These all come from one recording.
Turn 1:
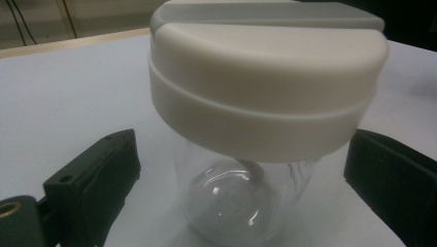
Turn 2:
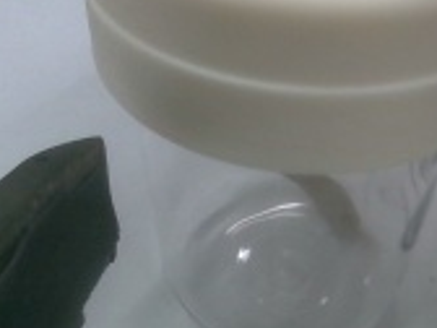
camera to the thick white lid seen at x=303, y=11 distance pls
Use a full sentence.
Relative to the camera, the thick white lid seen at x=303, y=11 sits at a depth of 7.3 cm.

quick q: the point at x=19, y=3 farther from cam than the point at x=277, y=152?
yes

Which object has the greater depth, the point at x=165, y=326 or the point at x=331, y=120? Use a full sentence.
Comparing how far the point at x=165, y=326 and the point at x=331, y=120 are from the camera, the farther is the point at x=165, y=326.

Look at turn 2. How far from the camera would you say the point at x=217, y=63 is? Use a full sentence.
The depth at the point at x=217, y=63 is 8.1 cm.

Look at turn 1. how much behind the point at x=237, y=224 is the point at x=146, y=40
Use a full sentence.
The point at x=146, y=40 is more remote from the camera than the point at x=237, y=224 by 22.3 cm.

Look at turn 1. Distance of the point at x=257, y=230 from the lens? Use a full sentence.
The estimated depth of the point at x=257, y=230 from the camera is 13.9 cm.

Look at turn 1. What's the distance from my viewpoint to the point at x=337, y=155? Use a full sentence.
The photo places the point at x=337, y=155 at a depth of 19.3 cm.

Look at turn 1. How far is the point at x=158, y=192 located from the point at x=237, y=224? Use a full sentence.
The real-world distance between the point at x=158, y=192 and the point at x=237, y=224 is approximately 5.7 cm.

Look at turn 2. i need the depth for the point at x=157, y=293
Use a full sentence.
The range from the camera to the point at x=157, y=293 is 17.4 cm.

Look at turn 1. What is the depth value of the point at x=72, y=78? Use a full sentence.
The point at x=72, y=78 sits 25.8 cm from the camera.

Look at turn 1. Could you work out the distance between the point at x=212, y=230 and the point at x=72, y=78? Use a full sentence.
The vector from the point at x=212, y=230 to the point at x=72, y=78 has a length of 23.6 cm.

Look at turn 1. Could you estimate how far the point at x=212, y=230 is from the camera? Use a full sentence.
The point at x=212, y=230 lies at roughly 13.7 cm from the camera.

